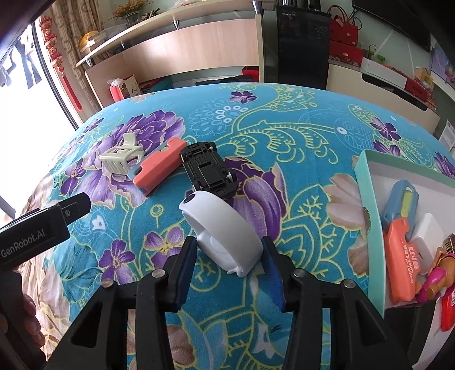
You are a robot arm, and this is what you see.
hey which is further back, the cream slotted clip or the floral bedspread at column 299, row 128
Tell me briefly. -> I'd go with the floral bedspread.
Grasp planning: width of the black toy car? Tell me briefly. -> I'd say 35 mm.
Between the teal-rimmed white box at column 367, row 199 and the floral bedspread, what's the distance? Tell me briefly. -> The distance is about 120 mm.
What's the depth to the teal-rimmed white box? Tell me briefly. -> Roughly 115 mm.
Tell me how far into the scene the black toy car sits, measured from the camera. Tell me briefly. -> Roughly 144 mm from the viewpoint.
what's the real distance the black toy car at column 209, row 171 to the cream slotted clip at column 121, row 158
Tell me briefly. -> Estimated: 106 mm.
